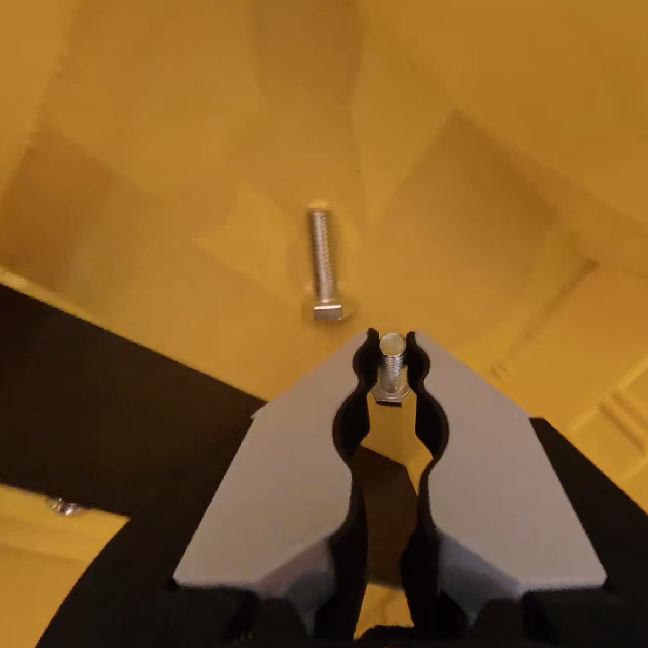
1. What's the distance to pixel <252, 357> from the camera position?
18.2 cm
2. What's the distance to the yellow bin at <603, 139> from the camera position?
9.7 cm
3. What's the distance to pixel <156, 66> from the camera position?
14.4 cm
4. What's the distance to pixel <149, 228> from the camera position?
16.1 cm
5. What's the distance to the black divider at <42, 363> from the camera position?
14.2 cm
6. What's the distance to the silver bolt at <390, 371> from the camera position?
13.5 cm
